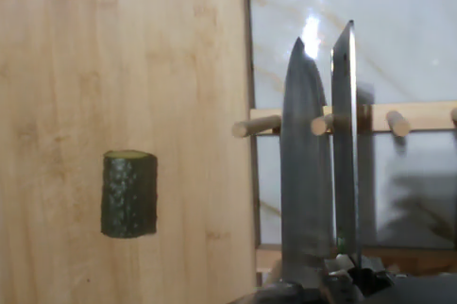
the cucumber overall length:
66 mm
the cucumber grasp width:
40 mm
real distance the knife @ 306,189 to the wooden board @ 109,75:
179 mm
